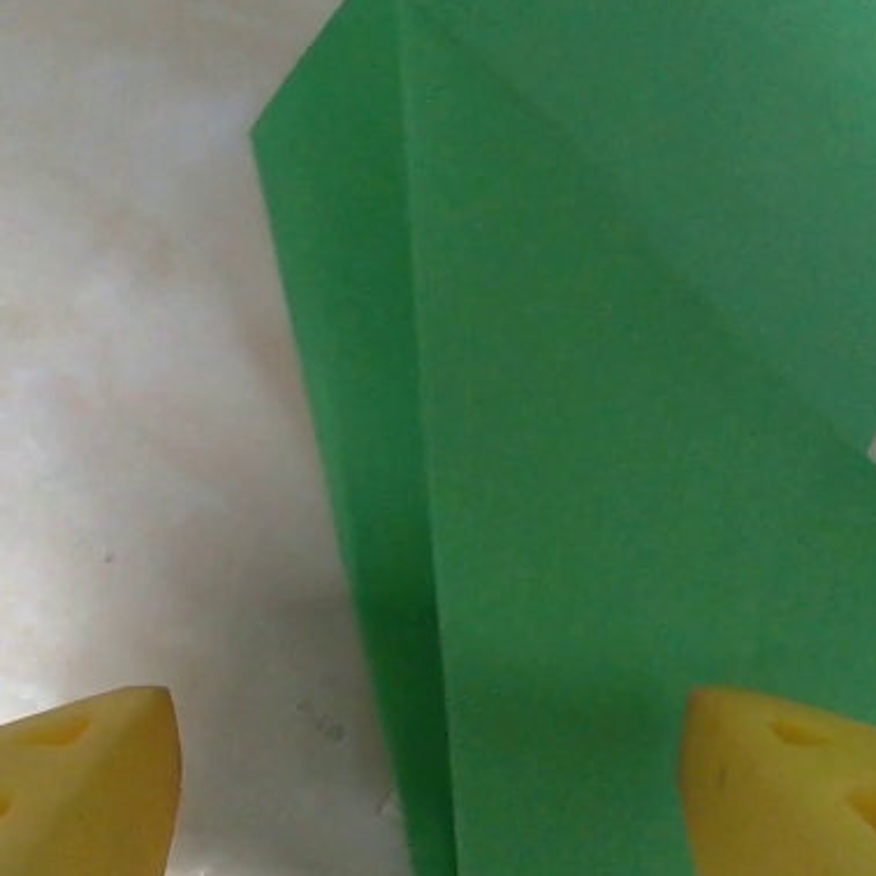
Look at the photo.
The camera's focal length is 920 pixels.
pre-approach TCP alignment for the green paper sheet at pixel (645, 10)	right: 1.2 in, then up: 2.6 in
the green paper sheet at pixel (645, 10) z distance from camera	5.1 in
